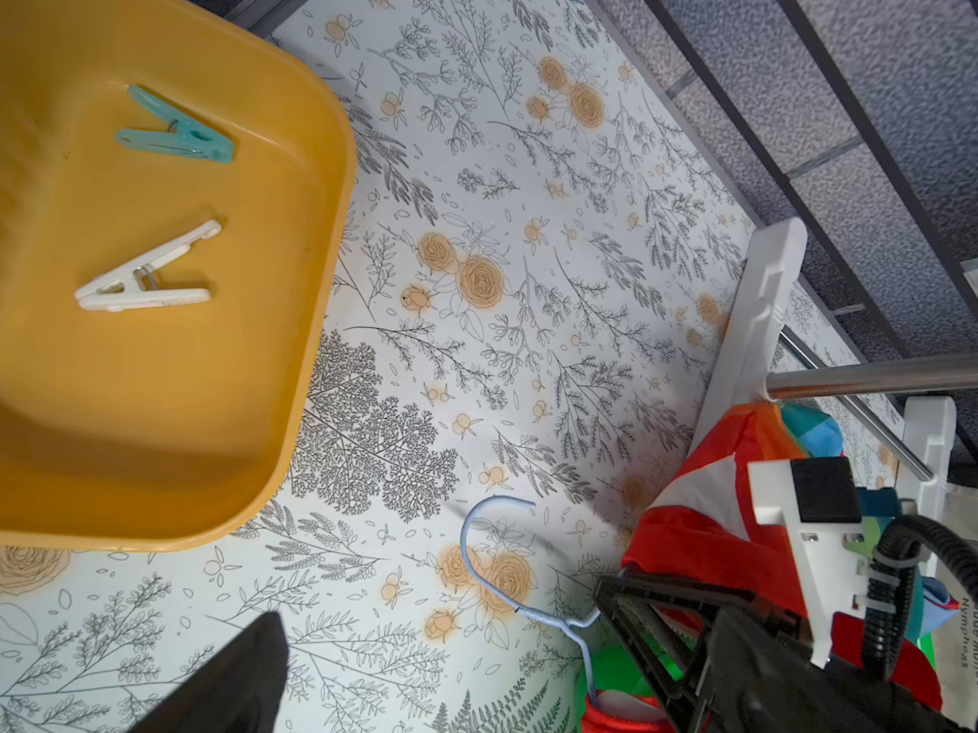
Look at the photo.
Q1. Am I to the right of the white clothespin at <117, 290>, meaning I should slide left?
A1. Yes.

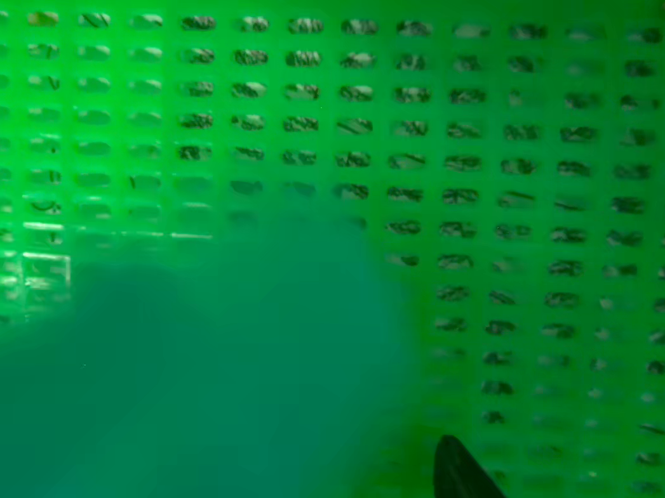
Q2. Am I to the right of the green tray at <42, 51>, meaning I should slide left?
A2. Yes.

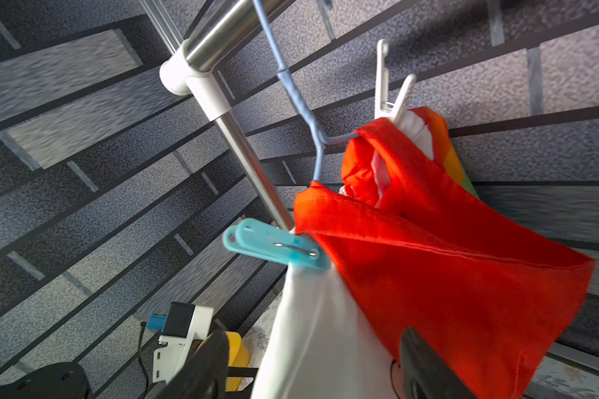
Q3. Am I to the right of the teal clothespin at <240, 242>, meaning I should slide left?
A3. Yes.

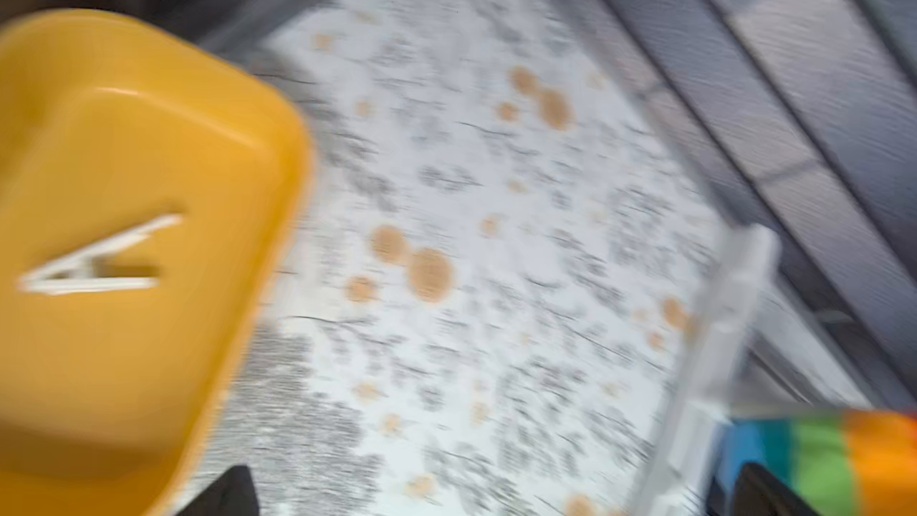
Q4. Am I to the right of the white clothespin at <68, 274>, meaning I should slide left?
A4. Yes.

